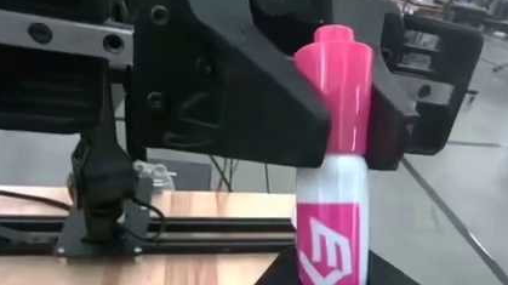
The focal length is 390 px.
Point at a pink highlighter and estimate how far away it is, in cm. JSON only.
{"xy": [334, 61], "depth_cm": 8.6}
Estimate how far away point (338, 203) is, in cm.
8.6
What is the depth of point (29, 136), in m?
2.334
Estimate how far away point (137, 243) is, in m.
0.609
